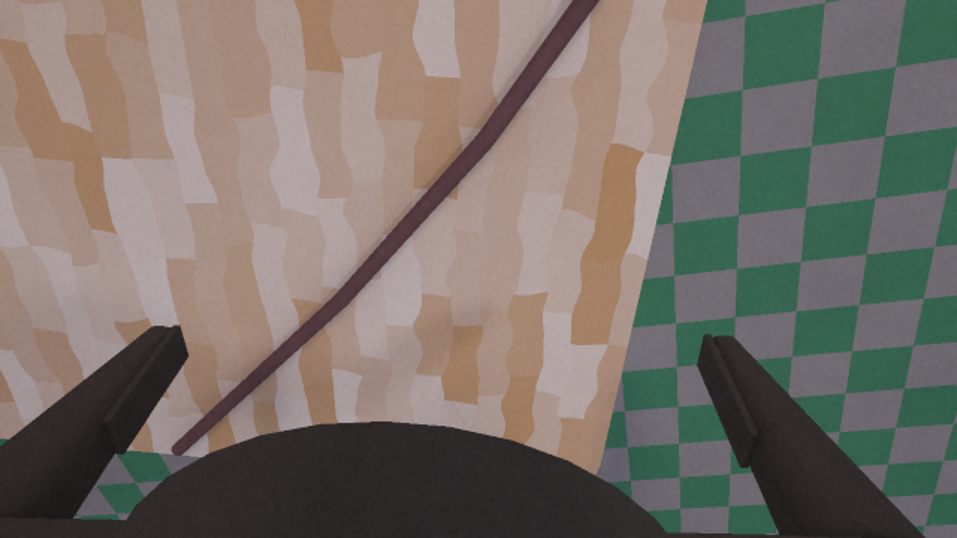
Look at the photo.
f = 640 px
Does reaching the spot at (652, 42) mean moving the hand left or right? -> Right
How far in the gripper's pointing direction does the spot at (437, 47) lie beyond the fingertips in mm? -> About 56mm
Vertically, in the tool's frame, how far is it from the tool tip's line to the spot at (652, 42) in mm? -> 49mm up
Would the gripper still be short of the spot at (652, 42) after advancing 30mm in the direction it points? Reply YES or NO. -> YES
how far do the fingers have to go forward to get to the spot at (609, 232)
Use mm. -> About 56mm
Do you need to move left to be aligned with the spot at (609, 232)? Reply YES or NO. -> NO
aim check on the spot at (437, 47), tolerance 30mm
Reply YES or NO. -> NO
